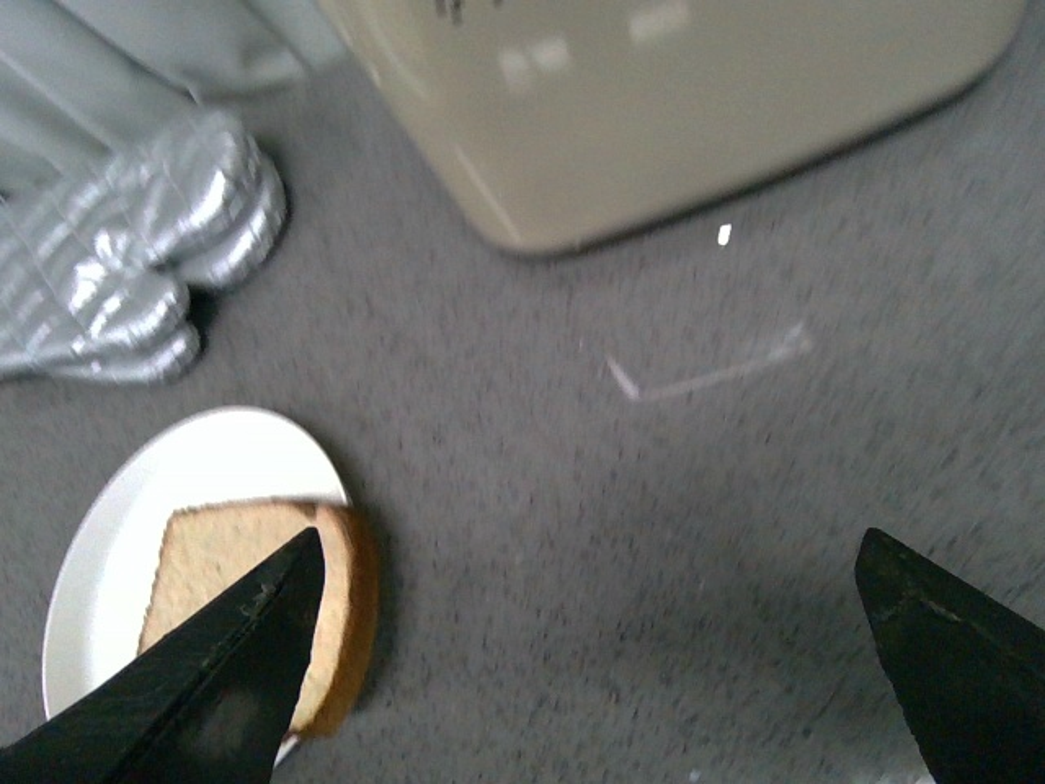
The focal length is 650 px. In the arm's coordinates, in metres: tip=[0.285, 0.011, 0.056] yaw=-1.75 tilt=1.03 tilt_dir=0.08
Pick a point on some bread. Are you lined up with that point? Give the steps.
Bread: at (213, 543)
Where the gripper would land, going straight down: (714, 644)
Gap right in the picture: about -0.220 m
Gap up in the picture: about 0.048 m
Picture right, in the arm's axes = (cos(yaw), sin(yaw)) = (cos(-1.75), sin(-1.75)) = (-0.178, -0.984)
Picture up, in the arm's axes = (-sin(yaw), cos(yaw)) = (0.984, -0.178)
Move = gap right * picture right + gap up * picture up = -0.220 * (-0.178, -0.984) + 0.048 * (0.984, -0.178) = (0.086, 0.208) m
New position = tip + move = (0.285, 0.011) + (0.086, 0.208) = (0.371, 0.219) m
Distance to move = sqrt(0.086^2 + 0.208^2) = 0.225 m
Lined up (within 0.02 m)? 0.225 >= 0.02, so no
